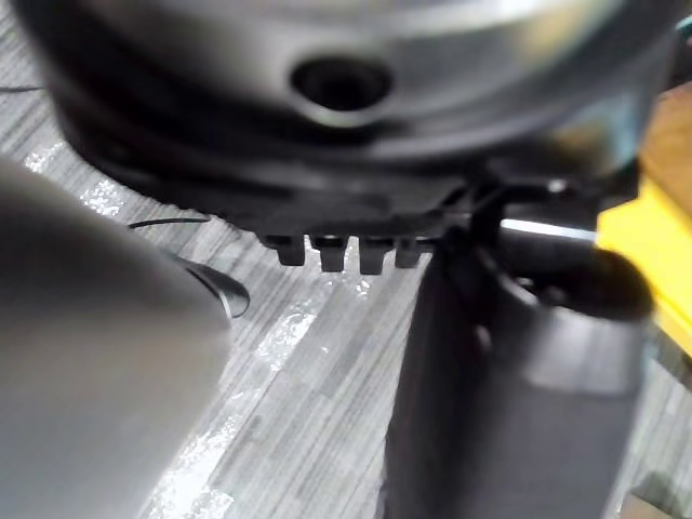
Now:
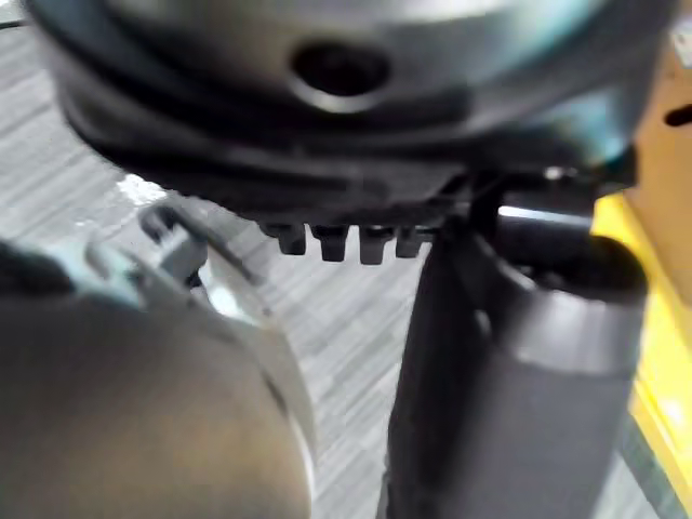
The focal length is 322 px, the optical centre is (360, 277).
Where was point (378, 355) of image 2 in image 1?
hidden
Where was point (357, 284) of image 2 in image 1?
hidden
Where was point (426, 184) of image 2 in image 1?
on the gripper
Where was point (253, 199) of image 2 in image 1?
on the gripper
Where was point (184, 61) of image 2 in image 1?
on the gripper
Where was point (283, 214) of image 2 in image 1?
on the gripper
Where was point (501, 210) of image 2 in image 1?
moved
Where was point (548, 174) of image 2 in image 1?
moved
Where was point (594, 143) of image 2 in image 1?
moved
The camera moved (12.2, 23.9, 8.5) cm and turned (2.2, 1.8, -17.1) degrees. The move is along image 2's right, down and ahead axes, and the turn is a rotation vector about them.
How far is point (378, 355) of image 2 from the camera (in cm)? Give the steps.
Same point in image 1: hidden, so can't triangulate
Depth by eye ≈ 70.3 cm
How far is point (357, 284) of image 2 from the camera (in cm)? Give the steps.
Same point in image 1: hidden, so can't triangulate
Depth by eye ≈ 67.8 cm
